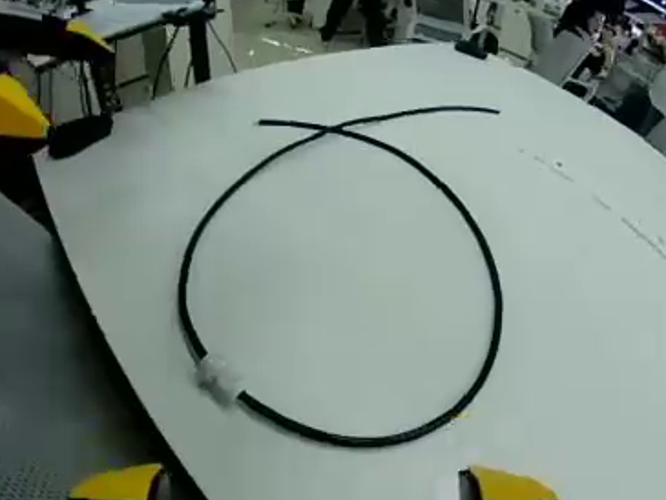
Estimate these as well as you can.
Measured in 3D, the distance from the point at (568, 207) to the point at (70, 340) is 55.4 centimeters.
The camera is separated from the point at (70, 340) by 22.0 centimeters.
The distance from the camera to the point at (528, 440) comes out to 20.6 centimeters.
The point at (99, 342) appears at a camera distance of 24.8 centimeters.
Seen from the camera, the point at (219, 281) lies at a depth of 29.8 centimeters.
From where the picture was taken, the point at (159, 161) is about 45.3 centimeters away.
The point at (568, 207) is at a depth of 43.8 centimeters.
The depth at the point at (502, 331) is 27.6 centimeters.
